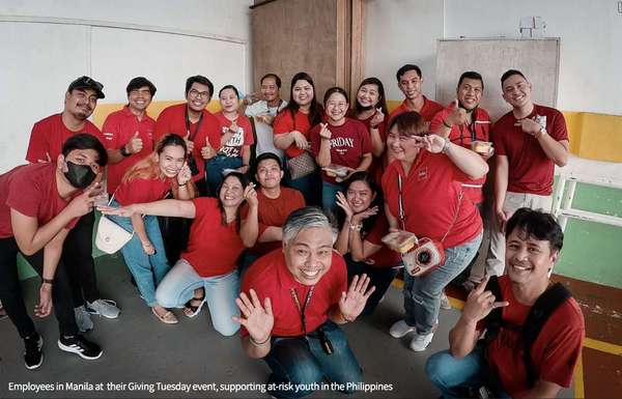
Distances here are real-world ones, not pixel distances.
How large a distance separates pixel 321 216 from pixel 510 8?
2.73 metres

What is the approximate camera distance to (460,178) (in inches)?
92.7

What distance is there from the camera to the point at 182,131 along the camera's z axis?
11.6 ft

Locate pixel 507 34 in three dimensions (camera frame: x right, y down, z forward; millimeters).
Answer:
(1651, -1386, 3564)

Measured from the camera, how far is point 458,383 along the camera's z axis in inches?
80.2

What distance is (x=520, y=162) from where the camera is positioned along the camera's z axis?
127 inches

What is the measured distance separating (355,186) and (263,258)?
0.92 metres

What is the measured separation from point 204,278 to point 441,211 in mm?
1711

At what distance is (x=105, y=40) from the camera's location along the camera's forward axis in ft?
12.5

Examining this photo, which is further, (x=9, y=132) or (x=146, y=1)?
(x=146, y=1)

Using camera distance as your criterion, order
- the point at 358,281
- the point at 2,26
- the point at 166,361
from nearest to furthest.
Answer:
the point at 358,281 → the point at 166,361 → the point at 2,26

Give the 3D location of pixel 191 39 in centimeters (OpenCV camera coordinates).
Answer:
(-128, -170, 453)

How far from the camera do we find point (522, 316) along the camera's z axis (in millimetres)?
1813

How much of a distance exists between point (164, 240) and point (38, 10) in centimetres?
211

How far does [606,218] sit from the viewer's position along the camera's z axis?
3.33 m

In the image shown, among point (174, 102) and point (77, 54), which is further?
point (174, 102)

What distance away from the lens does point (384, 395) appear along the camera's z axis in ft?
7.86

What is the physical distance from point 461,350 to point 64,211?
2.18m

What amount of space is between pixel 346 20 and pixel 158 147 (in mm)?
2546

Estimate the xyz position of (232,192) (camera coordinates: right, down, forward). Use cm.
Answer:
(-53, -5, 286)

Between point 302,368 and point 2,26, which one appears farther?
point 2,26

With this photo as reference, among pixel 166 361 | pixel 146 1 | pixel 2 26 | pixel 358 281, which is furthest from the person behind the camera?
pixel 146 1

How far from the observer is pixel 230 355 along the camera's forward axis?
9.04 feet
